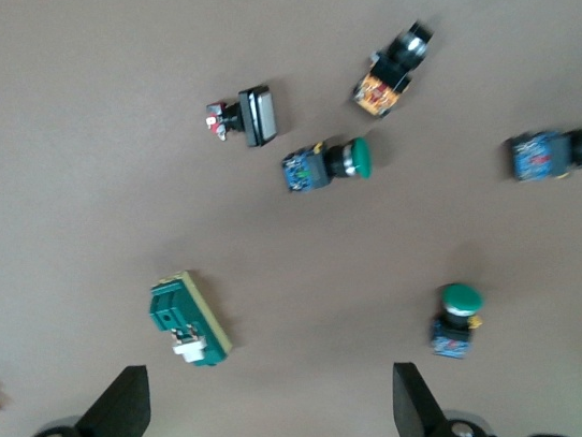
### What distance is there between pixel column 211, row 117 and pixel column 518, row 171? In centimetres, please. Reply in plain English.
Just about 27.6 cm.

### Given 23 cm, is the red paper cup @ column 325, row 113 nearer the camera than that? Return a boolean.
I don't see a red paper cup.

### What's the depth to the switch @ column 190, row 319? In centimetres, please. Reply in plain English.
Depth: 47.8 cm.

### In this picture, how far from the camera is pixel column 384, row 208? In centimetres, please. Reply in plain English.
It's roughly 40.9 cm from the lens.

